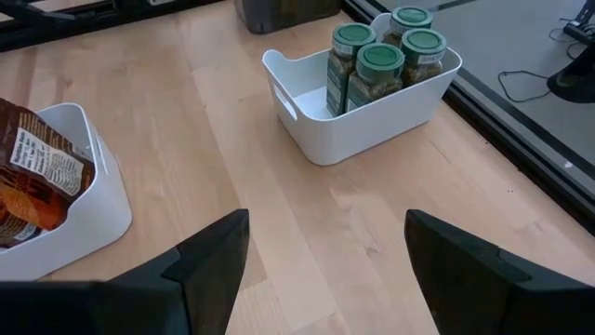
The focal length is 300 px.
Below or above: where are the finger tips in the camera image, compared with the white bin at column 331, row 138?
Below.
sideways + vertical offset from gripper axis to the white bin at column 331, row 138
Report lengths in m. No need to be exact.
Right by 0.02 m, then down by 0.02 m.
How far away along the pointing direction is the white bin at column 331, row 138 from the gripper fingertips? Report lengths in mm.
197 mm.
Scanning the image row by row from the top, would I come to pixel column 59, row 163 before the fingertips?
Yes.
